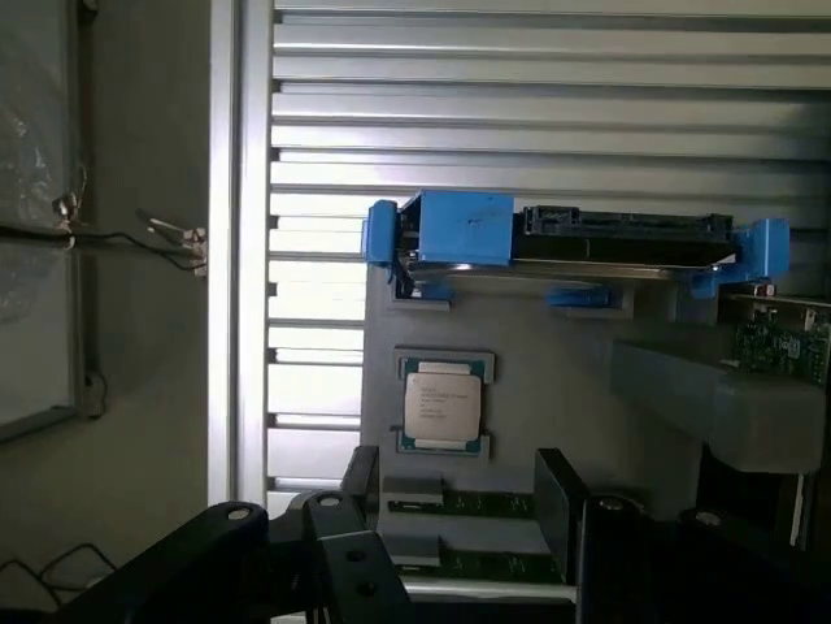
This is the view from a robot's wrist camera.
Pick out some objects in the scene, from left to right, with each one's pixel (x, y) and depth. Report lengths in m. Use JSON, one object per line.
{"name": "gray plastic block", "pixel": [395, 434], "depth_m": 0.294}
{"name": "gray plastic block", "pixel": [400, 354], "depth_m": 0.290}
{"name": "gray plastic block", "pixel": [403, 550], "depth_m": 0.287}
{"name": "gray plastic block", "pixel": [417, 304], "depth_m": 0.261}
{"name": "gray plastic block", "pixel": [427, 486], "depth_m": 0.289}
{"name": "green circuit board", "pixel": [456, 502], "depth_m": 0.289}
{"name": "green circuit board", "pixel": [534, 568], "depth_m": 0.292}
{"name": "gray plastic block", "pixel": [622, 308], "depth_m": 0.259}
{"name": "gray plastic block", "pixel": [749, 421], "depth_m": 0.161}
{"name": "green circuit board", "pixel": [761, 345], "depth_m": 0.251}

